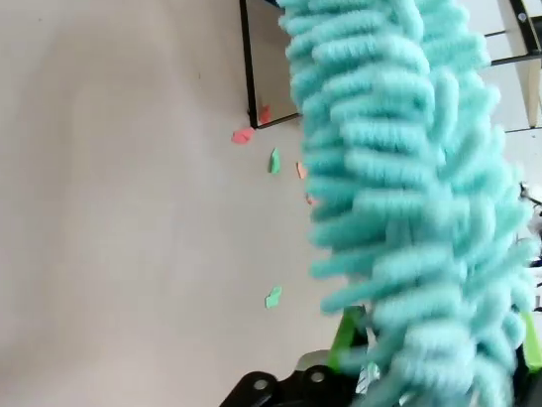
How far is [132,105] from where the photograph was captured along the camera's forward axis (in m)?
0.353

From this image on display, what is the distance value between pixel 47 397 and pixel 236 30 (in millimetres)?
544

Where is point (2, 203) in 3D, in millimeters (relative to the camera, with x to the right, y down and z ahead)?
(-220, -6, 236)

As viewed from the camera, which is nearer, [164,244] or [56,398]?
[56,398]

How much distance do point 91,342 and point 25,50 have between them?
0.916ft

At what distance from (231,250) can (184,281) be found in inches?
3.57

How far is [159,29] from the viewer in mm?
385

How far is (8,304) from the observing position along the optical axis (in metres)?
0.225

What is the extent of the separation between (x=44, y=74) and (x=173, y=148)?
17.2cm

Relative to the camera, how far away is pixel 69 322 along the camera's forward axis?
0.276 meters

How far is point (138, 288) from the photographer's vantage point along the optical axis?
0.337 m

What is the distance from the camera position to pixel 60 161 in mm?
284

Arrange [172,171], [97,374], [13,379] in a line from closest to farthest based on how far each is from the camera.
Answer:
[13,379]
[97,374]
[172,171]

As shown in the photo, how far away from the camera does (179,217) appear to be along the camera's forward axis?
0.396 metres

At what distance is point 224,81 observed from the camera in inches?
19.20

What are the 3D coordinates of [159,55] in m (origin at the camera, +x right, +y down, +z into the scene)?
(-0.131, -0.175, 0.384)

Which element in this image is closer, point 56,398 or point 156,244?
point 56,398
